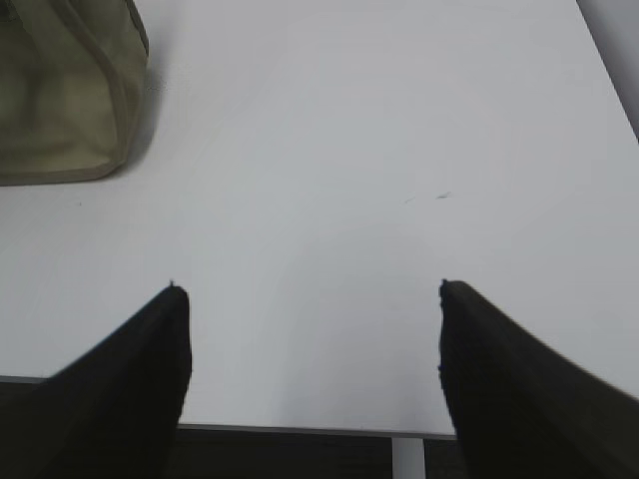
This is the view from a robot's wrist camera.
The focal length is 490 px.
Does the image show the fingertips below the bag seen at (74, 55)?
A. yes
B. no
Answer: A
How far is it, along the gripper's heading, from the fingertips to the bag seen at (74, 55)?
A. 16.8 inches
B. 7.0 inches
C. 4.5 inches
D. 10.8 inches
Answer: D
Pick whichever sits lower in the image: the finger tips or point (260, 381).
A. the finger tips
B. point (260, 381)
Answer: B
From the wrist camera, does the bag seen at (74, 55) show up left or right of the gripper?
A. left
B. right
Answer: A
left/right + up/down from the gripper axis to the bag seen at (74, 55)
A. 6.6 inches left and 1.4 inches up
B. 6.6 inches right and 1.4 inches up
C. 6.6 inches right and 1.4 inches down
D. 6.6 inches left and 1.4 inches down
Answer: A
